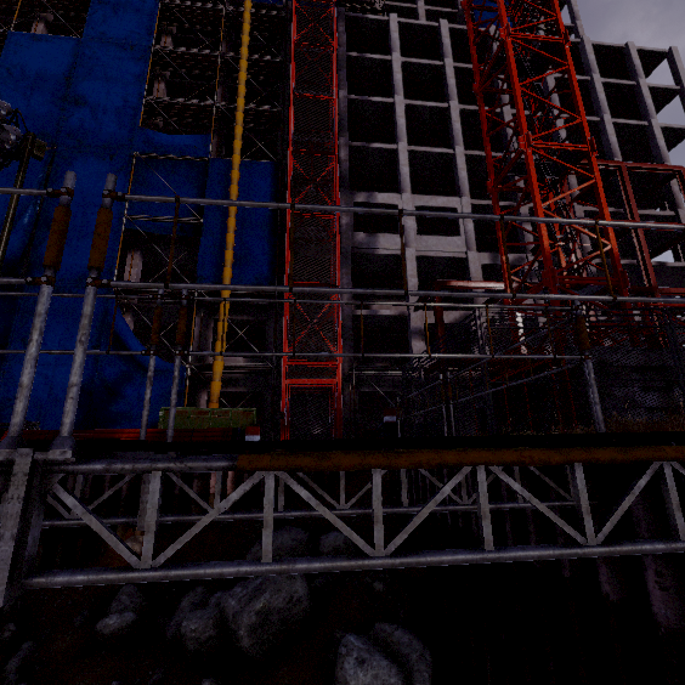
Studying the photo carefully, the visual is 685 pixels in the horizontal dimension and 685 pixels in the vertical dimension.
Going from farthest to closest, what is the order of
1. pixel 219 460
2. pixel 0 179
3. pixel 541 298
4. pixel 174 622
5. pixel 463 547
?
1. pixel 0 179
2. pixel 174 622
3. pixel 463 547
4. pixel 541 298
5. pixel 219 460

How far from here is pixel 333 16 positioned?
2456cm

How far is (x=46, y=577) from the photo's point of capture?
5.17 ft

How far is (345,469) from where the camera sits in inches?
71.5

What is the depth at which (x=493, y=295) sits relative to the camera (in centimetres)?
215

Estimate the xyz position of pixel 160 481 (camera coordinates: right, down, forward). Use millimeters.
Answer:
(-795, 608, 1724)

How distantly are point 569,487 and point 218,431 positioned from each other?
11154 millimetres

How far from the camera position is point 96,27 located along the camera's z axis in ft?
77.1

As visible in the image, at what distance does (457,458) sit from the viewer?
1863mm

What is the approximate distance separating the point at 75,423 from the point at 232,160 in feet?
50.6

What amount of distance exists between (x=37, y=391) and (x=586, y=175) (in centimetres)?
2387

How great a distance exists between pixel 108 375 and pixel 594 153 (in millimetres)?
21674

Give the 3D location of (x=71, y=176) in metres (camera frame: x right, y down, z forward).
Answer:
(-1.43, -0.88, 2.05)

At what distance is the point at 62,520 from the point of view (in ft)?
9.51

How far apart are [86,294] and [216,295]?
1994 centimetres

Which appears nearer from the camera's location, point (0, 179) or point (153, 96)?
point (0, 179)

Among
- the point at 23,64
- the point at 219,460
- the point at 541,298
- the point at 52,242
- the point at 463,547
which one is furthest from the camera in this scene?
the point at 23,64

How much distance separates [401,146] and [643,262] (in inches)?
632

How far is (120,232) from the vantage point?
20.2 m

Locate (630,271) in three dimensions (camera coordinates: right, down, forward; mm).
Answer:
(20137, -4967, 26829)

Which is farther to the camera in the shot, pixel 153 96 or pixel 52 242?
pixel 153 96

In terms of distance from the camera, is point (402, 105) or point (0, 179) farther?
point (402, 105)

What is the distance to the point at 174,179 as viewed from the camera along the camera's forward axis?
2183cm
